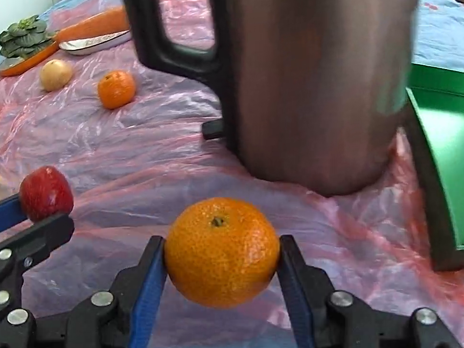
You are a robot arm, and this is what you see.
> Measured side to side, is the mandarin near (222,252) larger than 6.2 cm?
nope
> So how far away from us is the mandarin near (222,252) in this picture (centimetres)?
around 9.8 cm
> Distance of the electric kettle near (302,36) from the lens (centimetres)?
around 13.7 cm
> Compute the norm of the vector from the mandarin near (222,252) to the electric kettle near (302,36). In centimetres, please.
around 11.1 cm
